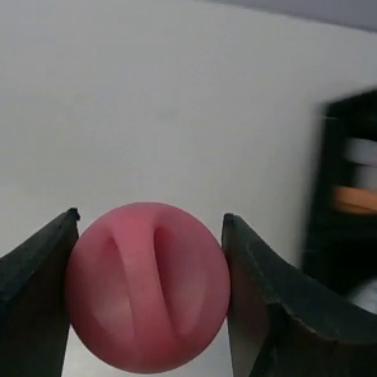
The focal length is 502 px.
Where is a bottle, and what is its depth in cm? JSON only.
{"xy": [148, 295], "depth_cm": 11.2}
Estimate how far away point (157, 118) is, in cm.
46.7
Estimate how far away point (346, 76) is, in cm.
49.3
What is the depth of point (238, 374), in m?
0.11
